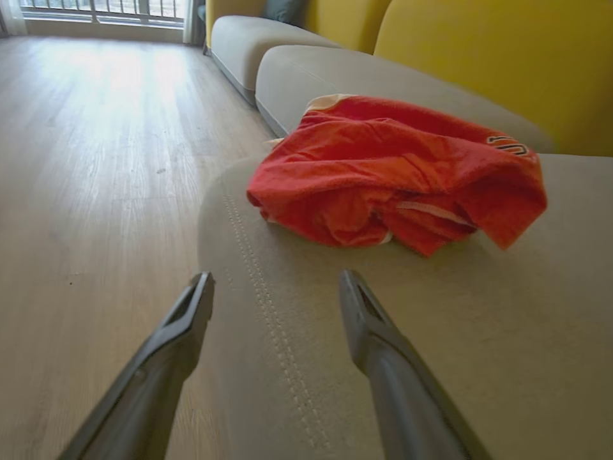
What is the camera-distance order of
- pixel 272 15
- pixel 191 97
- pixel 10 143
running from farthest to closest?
pixel 272 15 → pixel 191 97 → pixel 10 143

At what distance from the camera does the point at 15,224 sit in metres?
0.721

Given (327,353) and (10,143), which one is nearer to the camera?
(327,353)

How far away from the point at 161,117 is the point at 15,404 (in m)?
1.284

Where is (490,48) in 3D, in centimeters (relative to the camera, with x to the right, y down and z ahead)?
(60.2, -59.7, 108.1)

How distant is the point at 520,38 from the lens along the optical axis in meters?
1.006

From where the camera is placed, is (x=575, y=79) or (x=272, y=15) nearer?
(x=575, y=79)

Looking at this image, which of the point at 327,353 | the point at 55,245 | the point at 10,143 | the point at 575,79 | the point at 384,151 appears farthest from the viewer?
the point at 10,143

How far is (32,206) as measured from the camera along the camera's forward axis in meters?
0.786

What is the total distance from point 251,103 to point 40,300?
1402 millimetres

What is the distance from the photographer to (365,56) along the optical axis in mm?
1307

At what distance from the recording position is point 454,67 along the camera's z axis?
1193mm

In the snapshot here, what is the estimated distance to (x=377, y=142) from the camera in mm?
264

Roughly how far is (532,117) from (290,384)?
1.100 m

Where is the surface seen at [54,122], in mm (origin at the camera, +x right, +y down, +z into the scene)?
(-1051, -452, 1200)

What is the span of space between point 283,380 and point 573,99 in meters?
1.099

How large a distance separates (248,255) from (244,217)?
5.5 cm

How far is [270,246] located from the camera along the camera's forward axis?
0.980ft

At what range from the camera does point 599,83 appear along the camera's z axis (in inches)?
33.63

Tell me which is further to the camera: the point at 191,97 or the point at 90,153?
the point at 191,97

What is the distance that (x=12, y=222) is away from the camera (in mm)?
726

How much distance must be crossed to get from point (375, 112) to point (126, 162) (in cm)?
102.0

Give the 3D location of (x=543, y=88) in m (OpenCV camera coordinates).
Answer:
(0.676, -0.406, 0.955)
